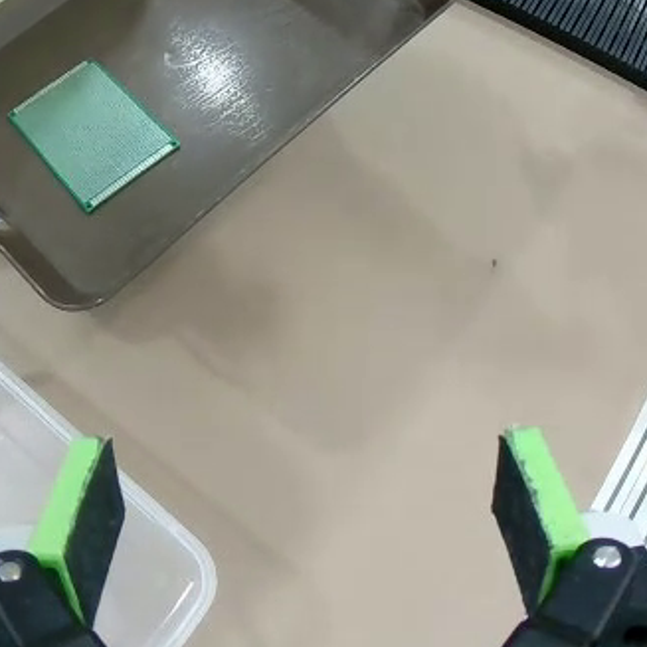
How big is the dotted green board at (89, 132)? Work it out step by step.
Actual size ~ 8.6 cm
Endpoints: (48, 167), (134, 97)
Size in the image = sqrt((134 - 48)**2 + (167 - 97)**2) = 111 px
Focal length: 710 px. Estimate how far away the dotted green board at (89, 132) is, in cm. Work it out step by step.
Distance from the camera = focal length * actual size / size in the image = 710 * 8.6 / 111 = 55.0 cm
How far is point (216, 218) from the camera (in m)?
0.66
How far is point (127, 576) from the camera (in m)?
0.52
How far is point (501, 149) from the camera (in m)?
0.69
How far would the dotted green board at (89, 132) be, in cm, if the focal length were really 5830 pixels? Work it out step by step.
Distance from the camera = focal length * actual size / size in the image = 5830 * 8.6 / 111 = 451.7 cm
